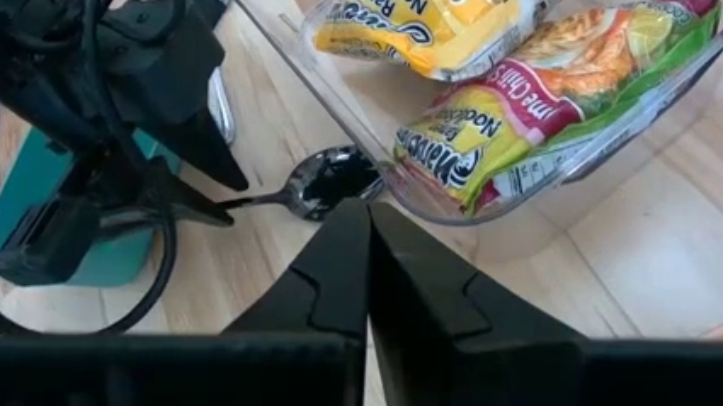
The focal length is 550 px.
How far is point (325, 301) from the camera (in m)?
0.065
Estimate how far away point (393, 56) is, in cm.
25.8
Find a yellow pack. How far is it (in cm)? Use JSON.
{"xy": [455, 5], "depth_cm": 25.3}
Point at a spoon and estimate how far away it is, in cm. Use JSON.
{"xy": [337, 175], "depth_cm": 31.6}
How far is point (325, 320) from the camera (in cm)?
6.1
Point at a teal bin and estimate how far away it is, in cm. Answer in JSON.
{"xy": [114, 260], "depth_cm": 34.9}
